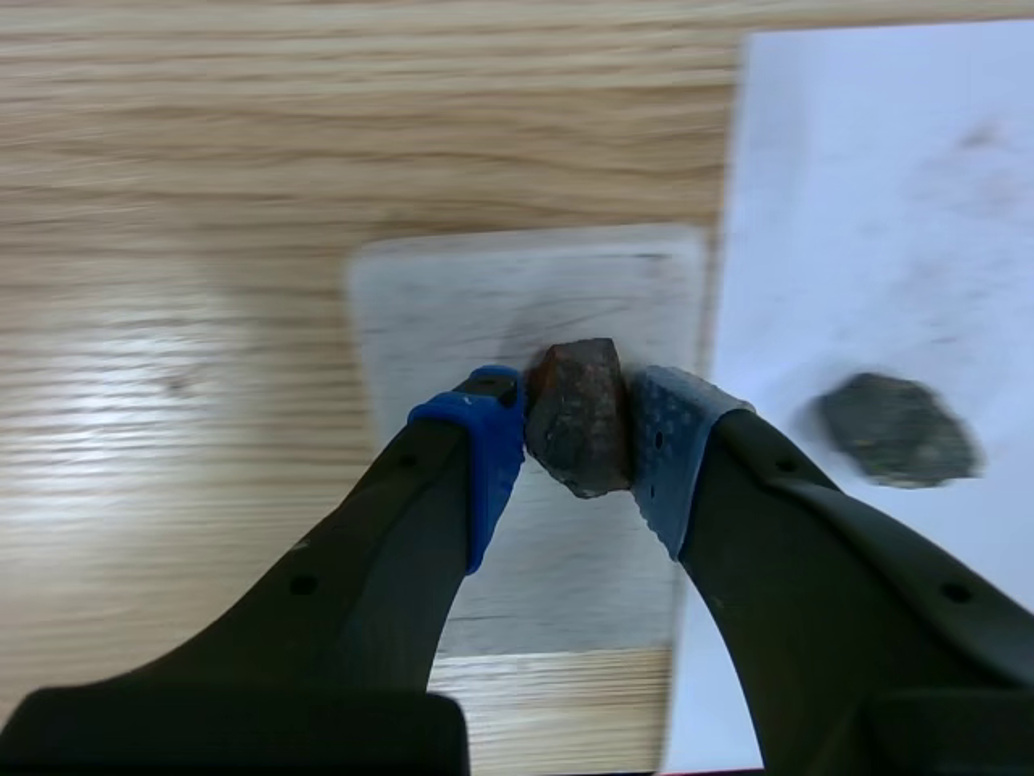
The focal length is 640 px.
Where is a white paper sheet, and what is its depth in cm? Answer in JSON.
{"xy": [881, 210], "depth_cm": 11.5}
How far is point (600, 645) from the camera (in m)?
0.153
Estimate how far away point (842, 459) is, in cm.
14.1
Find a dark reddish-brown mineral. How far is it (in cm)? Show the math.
Pixel: (575, 429)
Edge pixels: (525, 424), (625, 415)
Apparent size = √((625 - 525)² + (424 - 415)²) = 100 px
Actual size ≈ 2.1 cm
Distance from the camera = focal length × actual size / apparent size = 640 × 2.1 / 100 = 13.4 cm
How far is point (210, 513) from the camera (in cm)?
14.9
